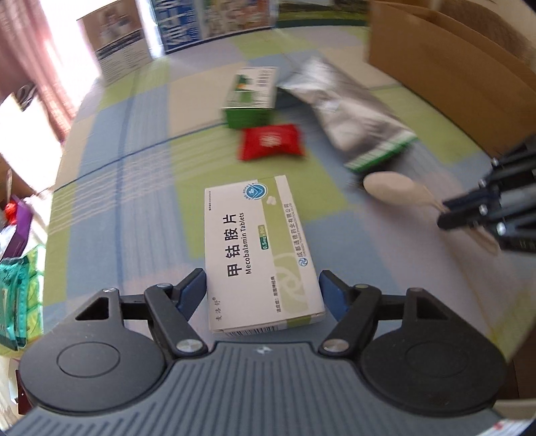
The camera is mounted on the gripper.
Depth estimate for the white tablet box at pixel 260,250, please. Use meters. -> Around 0.139 m.
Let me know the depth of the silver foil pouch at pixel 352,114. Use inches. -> Estimated at 9.0 in.
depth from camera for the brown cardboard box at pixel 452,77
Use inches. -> It's roughly 9.2 in from the lens.
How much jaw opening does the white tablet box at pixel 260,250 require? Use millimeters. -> Something like 59 mm.
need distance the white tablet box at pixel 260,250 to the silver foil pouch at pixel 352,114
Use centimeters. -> It's about 17.7 cm.
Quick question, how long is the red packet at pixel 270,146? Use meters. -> Best guess, 0.064 m.
